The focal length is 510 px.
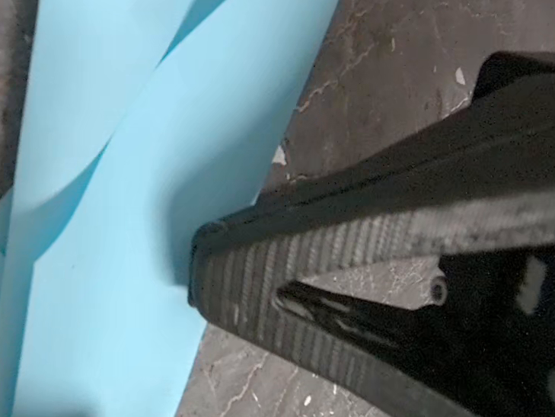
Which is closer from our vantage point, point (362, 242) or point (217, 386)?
point (362, 242)

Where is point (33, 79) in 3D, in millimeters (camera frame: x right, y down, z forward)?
(-38, -19, 73)

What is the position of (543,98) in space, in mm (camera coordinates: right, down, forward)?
(45, -19, 114)

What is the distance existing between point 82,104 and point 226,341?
0.07 meters

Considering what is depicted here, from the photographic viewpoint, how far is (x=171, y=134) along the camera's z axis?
9.8cm

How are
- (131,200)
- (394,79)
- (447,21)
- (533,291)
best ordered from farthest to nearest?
(447,21) > (394,79) > (533,291) > (131,200)

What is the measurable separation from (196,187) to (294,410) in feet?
0.24

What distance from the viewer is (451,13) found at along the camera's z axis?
0.20m

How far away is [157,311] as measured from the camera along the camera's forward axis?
10.0 cm

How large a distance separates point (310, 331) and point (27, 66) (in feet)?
0.22

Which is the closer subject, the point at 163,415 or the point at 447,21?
the point at 163,415

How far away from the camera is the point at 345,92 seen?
0.502 feet

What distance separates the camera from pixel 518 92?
0.12 meters

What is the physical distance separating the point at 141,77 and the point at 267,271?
40 millimetres

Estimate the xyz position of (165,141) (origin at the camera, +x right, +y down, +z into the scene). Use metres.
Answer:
(-0.022, -0.012, 0.097)

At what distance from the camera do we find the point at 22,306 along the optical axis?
0.08 meters

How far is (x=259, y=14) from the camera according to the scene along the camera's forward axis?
115mm

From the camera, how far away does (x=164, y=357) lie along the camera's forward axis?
104mm

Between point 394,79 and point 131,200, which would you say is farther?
point 394,79

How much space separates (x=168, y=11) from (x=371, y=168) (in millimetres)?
46

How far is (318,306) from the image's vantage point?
0.11 m

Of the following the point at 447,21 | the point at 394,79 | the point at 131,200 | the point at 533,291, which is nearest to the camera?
the point at 131,200
